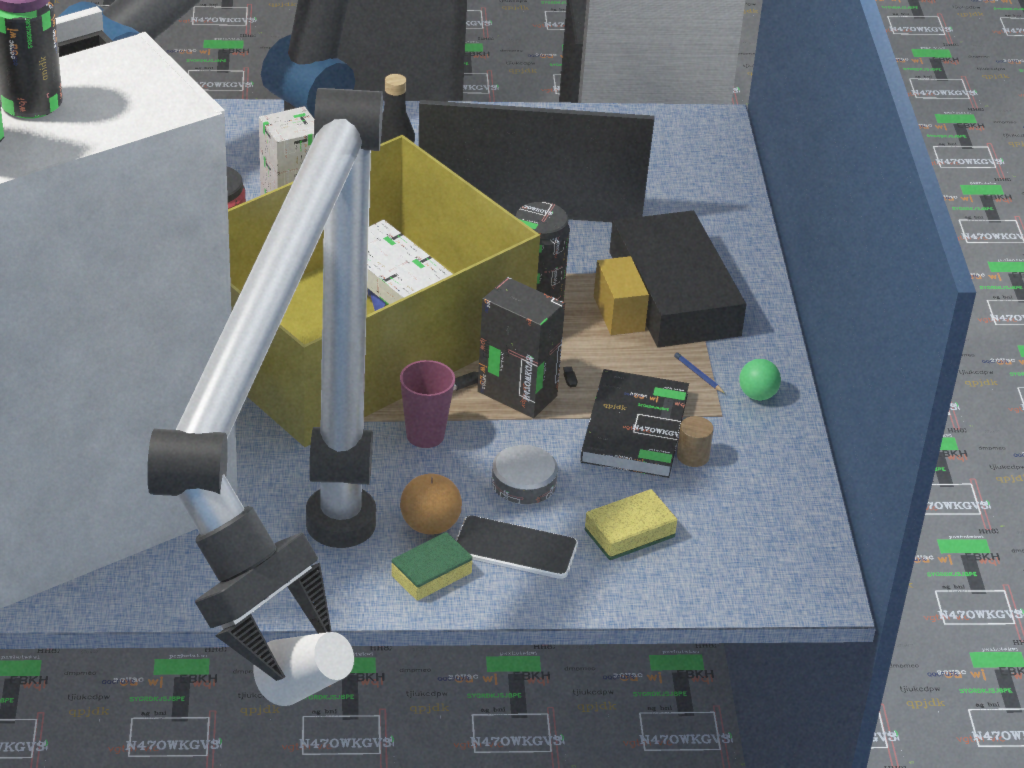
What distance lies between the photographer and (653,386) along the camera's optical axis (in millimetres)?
3123

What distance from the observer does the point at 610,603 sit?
9.306ft

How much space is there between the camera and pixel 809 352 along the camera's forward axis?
3248mm

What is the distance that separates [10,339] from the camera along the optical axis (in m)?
2.543

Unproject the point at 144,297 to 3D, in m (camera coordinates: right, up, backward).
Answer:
(-0.420, 0.099, -2.624)

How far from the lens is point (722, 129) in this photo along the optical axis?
11.987 feet

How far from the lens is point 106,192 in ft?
8.213

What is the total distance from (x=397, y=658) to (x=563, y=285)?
0.921 meters

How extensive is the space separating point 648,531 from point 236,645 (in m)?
0.725

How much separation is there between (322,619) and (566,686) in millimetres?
1505

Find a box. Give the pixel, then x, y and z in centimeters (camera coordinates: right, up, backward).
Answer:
(680, 278), at (23.8, 14.9, -324.8)

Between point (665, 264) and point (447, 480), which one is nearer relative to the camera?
point (447, 480)

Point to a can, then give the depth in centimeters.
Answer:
(524, 474), 295.7 centimeters

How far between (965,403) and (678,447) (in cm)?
158.6

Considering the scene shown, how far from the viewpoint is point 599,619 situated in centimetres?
281.5

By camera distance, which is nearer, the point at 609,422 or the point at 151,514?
the point at 151,514

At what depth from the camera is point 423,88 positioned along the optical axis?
4.774m

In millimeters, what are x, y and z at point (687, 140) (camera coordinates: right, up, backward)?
(277, 384, -3625)

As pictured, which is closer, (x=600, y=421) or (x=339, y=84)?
(x=600, y=421)
